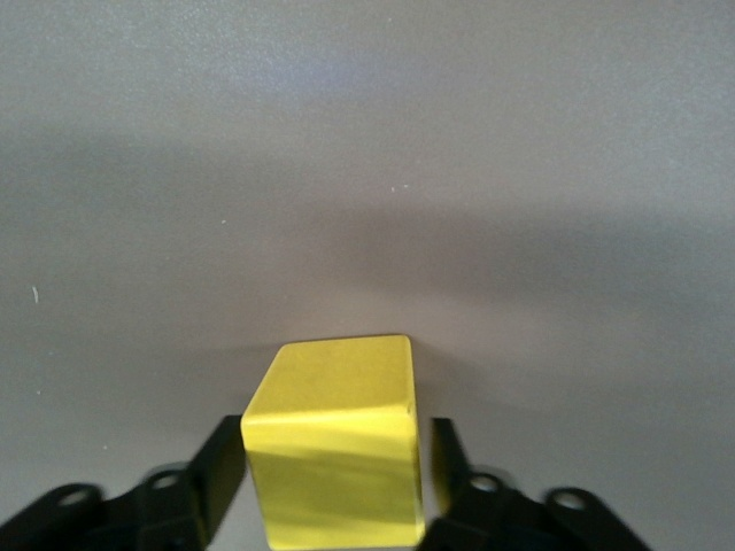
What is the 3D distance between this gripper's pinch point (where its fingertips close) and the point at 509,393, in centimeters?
6.7

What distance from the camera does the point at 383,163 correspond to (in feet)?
0.489

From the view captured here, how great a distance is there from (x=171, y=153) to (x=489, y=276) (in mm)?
119

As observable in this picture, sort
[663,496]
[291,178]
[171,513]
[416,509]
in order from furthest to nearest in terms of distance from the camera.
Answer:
[663,496] > [291,178] > [416,509] > [171,513]

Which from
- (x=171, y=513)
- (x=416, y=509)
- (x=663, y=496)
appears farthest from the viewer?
(x=663, y=496)

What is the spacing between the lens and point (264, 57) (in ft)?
0.463

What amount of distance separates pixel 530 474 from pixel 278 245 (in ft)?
0.456

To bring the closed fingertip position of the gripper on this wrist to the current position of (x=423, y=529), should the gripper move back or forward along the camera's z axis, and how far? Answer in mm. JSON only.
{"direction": "back", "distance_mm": 29}

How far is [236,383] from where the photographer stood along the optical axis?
0.178m

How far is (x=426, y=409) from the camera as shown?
17.7cm

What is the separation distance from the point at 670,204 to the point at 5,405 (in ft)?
0.890

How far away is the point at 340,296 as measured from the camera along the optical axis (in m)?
0.165

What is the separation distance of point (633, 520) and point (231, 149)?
0.221 meters

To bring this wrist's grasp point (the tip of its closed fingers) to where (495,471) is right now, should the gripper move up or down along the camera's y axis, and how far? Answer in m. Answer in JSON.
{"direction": "down", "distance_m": 0.021}

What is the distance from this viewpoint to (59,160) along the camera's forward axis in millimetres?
155

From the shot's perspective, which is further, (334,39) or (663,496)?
(663,496)

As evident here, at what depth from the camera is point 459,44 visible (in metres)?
0.137

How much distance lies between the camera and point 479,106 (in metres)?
0.142

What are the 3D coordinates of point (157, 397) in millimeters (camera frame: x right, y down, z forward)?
(-88, 50, 182)

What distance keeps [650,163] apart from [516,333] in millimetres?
72

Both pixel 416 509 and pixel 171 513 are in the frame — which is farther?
pixel 416 509

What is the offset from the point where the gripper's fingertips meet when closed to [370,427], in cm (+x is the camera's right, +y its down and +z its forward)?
(1.1, -1.8, -3.9)

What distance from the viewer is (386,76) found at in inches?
5.55

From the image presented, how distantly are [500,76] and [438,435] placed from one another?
11.5cm

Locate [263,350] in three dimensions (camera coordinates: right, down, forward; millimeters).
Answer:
(-42, 29, 173)

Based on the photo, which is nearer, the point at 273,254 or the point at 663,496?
the point at 273,254

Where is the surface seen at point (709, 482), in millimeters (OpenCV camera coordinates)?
(139, 84, 180)
